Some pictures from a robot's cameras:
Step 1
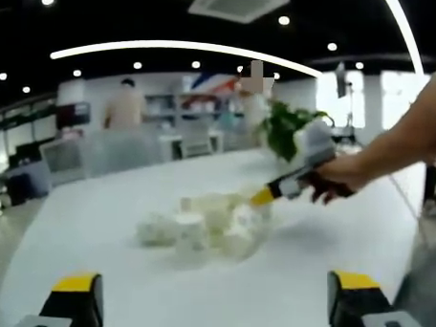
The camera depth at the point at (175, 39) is three hundred ninety-one centimetres.
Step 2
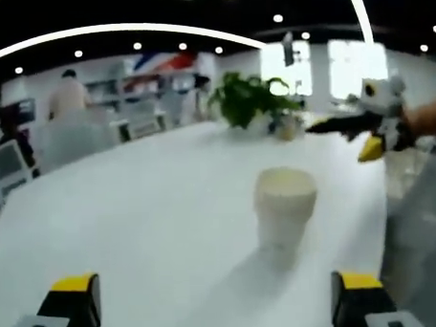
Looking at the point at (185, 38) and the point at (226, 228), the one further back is the point at (185, 38).
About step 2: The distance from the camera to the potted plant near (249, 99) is seventy-seven centimetres.
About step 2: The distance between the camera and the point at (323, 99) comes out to four hundred eighty-five centimetres.
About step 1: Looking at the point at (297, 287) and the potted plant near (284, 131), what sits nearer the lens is the point at (297, 287).
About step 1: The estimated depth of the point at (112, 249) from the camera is thirty-five centimetres.
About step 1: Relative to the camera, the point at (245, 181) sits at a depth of seventy-five centimetres.
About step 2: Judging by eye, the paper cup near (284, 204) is nineteen centimetres from the camera.
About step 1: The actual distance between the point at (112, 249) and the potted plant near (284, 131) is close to seventy-one centimetres.
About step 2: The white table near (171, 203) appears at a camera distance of forty-one centimetres.
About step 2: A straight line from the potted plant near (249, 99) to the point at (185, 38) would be six hundred eight centimetres long.
